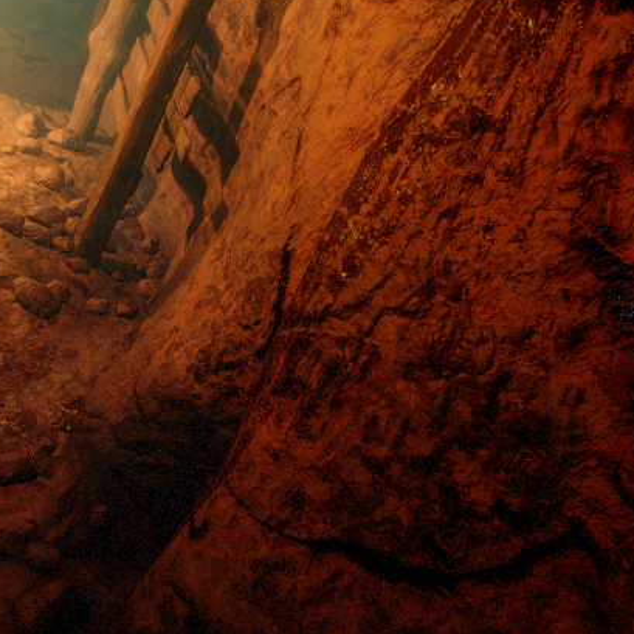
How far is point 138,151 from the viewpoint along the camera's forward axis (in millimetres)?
3963

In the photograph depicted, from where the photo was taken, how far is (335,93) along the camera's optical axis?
2.75 m

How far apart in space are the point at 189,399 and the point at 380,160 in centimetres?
172

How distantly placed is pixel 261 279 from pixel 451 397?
1.31m

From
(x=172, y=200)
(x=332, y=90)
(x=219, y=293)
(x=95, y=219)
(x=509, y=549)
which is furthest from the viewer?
(x=172, y=200)

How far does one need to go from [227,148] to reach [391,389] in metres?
3.29

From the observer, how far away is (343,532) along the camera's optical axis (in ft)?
6.15

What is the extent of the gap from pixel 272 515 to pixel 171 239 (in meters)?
4.09

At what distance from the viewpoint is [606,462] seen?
1.37 m

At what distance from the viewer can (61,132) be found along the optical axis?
18.5 ft

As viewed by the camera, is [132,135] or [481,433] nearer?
[481,433]

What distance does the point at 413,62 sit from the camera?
7.36 ft

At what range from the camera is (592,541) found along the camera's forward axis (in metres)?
1.40

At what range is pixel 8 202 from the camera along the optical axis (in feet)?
14.2

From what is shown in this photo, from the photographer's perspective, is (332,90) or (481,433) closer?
(481,433)

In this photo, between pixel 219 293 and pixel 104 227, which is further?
pixel 104 227

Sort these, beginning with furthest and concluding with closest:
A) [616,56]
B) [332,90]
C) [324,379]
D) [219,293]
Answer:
1. [219,293]
2. [332,90]
3. [324,379]
4. [616,56]

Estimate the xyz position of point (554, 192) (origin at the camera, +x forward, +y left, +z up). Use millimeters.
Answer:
(1560, -670, 358)

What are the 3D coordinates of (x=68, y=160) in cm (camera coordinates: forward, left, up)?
(565, 301, 189)

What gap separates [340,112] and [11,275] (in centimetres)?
301

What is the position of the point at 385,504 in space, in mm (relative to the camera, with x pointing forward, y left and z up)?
(1799, -227, -666)

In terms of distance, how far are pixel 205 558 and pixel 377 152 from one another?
1896mm

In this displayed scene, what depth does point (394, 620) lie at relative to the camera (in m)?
1.71
